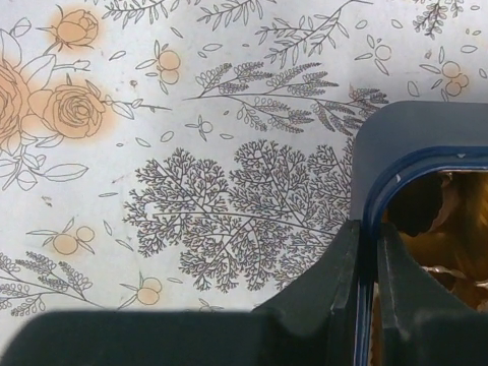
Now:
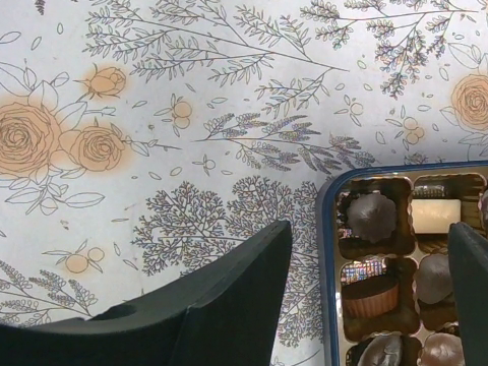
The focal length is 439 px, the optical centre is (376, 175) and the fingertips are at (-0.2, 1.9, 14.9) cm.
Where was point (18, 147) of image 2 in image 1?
out of view
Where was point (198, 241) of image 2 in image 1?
[199, 218]
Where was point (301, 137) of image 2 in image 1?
[314, 91]
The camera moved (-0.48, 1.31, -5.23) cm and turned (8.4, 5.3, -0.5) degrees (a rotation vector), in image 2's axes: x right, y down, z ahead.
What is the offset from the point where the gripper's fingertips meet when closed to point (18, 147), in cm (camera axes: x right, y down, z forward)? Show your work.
In image 1: out of view, so can't triangulate
Estimated depth ≈ 24.3 cm
Right of the camera ≈ -20.1 cm
Down from the camera ≈ -1.6 cm
From the fingertips = (right, down, depth) - fingertips = (-20.1, -1.6, 24.3) - (-0.2, 1.9, 14.9) = (-19.9, -3.5, 9.4) cm
Would closing now pinch that exact spot? no
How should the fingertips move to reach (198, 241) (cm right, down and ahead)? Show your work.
In image 1: (199, 218)
Lens distortion: small
Without the rotation = (199, 218) rotated by (-8.4, -5.3, 0.5) degrees = (144, 286)
Parallax in x = 144 - 198 = -54 px
Pixels from centre = 144 - 376 = -232 px
Depth = (focal length * move right - pixels from centre * move ahead) / parallax = (439 * (-0.48) - (-232) * (-5.23)) / (-54) = (-210.72 - 1213.36) / (-54) = -1424.08 / (-54) = 26.4 cm
Right of the camera = (x - centre x) * depth / focal length = (198 - 376) * 26.4 / 439 = -10.7 cm
Down from the camera = (y - centre y) * depth / focal length = (241 - 175) * 26.4 / 439 = 4.0 cm
From the fingertips = (right, down, depth) - fingertips = (-10.7, 4.0, 26.4) - (-0.2, 1.9, 14.9) = (-10.5, 2.1, 11.5) cm
Would closing now pinch that exact spot? no
